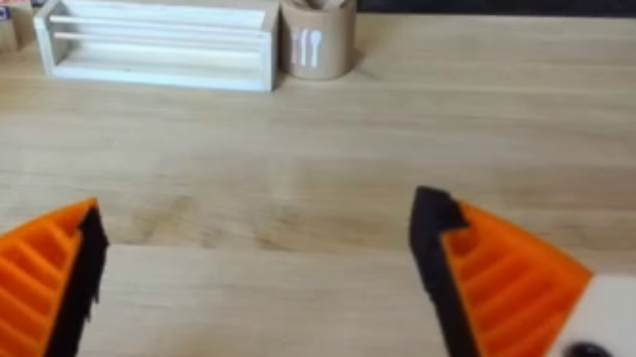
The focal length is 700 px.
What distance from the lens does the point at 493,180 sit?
19.34 inches

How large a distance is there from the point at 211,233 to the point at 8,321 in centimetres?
30.4

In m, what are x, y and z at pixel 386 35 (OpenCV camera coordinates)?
(0.062, -0.131, 0.648)

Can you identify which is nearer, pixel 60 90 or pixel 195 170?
pixel 195 170

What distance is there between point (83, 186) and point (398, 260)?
214 mm

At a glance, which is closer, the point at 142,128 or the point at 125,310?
the point at 125,310

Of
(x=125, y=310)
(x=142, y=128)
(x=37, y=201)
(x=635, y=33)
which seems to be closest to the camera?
(x=125, y=310)

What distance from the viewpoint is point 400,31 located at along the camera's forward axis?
656 mm

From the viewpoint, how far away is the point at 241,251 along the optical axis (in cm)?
42.3

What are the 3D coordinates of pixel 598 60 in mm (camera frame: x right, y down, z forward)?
(239, -102, 627)

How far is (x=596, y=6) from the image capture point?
261.2 centimetres

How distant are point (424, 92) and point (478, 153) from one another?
83 millimetres

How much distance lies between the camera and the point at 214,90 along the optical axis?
1.843ft

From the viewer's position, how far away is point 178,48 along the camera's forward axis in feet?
1.857

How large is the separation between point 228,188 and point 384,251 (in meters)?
0.113

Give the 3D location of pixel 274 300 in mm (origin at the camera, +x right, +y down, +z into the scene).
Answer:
(-25, 69, 394)

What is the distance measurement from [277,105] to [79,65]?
0.572ft

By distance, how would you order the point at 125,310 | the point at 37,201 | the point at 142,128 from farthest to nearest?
1. the point at 142,128
2. the point at 37,201
3. the point at 125,310

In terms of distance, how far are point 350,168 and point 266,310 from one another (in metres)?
0.140

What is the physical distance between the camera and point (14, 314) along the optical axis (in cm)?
13.1

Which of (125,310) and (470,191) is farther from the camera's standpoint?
(470,191)

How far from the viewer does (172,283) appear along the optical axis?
399 mm

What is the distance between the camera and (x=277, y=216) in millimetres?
448
